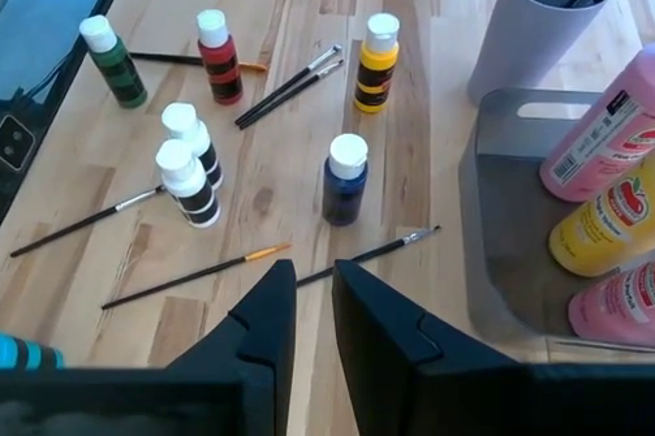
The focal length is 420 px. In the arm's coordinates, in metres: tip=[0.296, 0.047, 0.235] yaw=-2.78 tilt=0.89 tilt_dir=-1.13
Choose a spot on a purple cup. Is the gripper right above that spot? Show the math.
Purple cup: pixel (535, 27)
Going straight down, the gripper lands at: (326, 386)
Error right in the picture ≈ 0.175 m
Error up in the picture ≈ 0.240 m
Picture right, in the arm's axes = (cos(yaw), sin(yaw)) = (cos(-2.78), sin(-2.78)) = (-0.935, -0.354)
Picture up, in the arm's axes = (-sin(yaw), cos(yaw)) = (0.354, -0.935)
Move = error right × picture right + error up × picture up = 0.175 × (-0.935, -0.354) + 0.240 × (0.354, -0.935) = (-0.079, -0.286) m
New position = tip + move = (0.296, 0.047) + (-0.079, -0.286) = (0.217, -0.239) m
Length of the move = √((-0.079)² + (-0.286)²) = 0.297 m
Lined up (within 0.02 m)? 0.297 ≥ 0.02, so no
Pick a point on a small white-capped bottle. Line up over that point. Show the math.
Small white-capped bottle: pixel (185, 181)
Going straight down, the gripper lands at: (326, 386)
Error right in the picture ≈ -0.098 m
Error up in the picture ≈ 0.134 m
Picture right, in the arm's axes = (cos(yaw), sin(yaw)) = (cos(-2.78), sin(-2.78)) = (-0.935, -0.354)
Picture up, in the arm's axes = (-sin(yaw), cos(yaw)) = (0.354, -0.935)
Move = error right × picture right + error up × picture up = -0.098 × (-0.935, -0.354) + 0.134 × (0.354, -0.935) = (0.139, -0.091) m
New position = tip + move = (0.296, 0.047) + (0.139, -0.091) = (0.435, -0.044) m
Length of the move = √(0.139² + (-0.091)²) = 0.166 m
Lined up already (within 0.02 m)? 0.166 ≥ 0.02, so no
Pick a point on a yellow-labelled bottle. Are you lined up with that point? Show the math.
Yellow-labelled bottle: pixel (630, 220)
Going straight down, the gripper lands at: (326, 386)
Error right in the picture ≈ 0.196 m
Error up in the picture ≈ 0.083 m
Picture right, in the arm's axes = (cos(yaw), sin(yaw)) = (cos(-2.78), sin(-2.78)) = (-0.935, -0.354)
Picture up, in the arm's axes = (-sin(yaw), cos(yaw)) = (0.354, -0.935)
Move = error right × picture right + error up × picture up = 0.196 × (-0.935, -0.354) + 0.083 × (0.354, -0.935) = (-0.154, -0.147) m
New position = tip + move = (0.296, 0.047) + (-0.154, -0.147) = (0.142, -0.100) m
Length of the move = √((-0.154)² + (-0.147)²) = 0.213 m
Lined up (within 0.02 m)? 0.213 ≥ 0.02, so no
